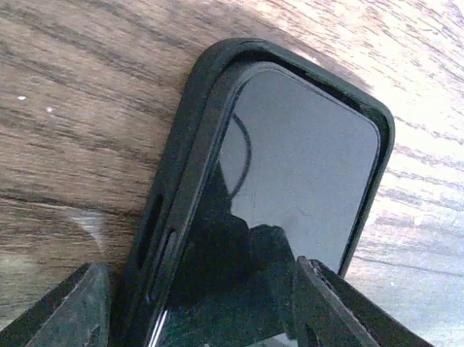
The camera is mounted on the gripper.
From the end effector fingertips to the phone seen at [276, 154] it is 0.039 m.
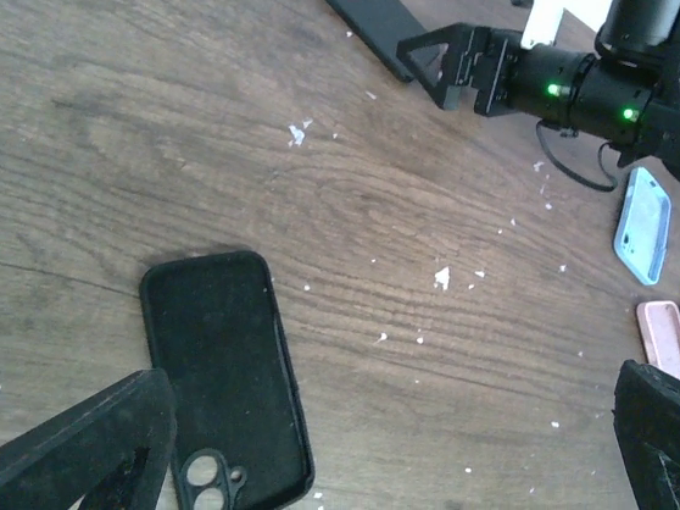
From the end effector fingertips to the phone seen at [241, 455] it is 0.221 m.
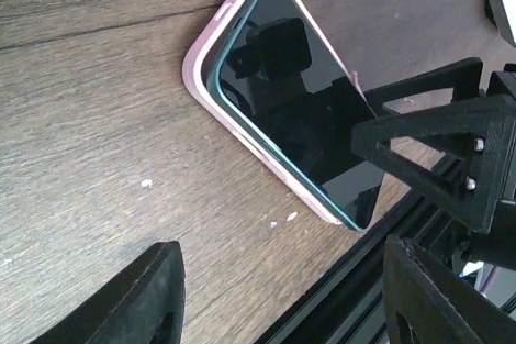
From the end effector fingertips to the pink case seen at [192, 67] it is 0.106 m.
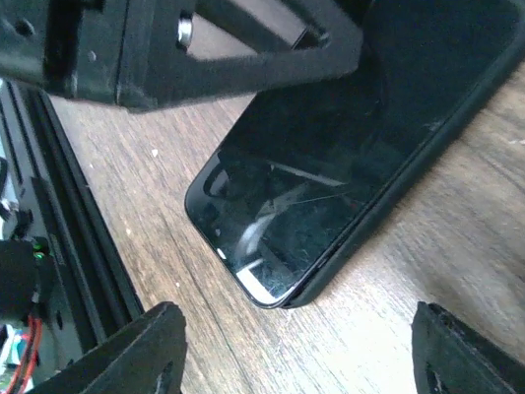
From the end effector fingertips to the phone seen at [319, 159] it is 0.072 m.
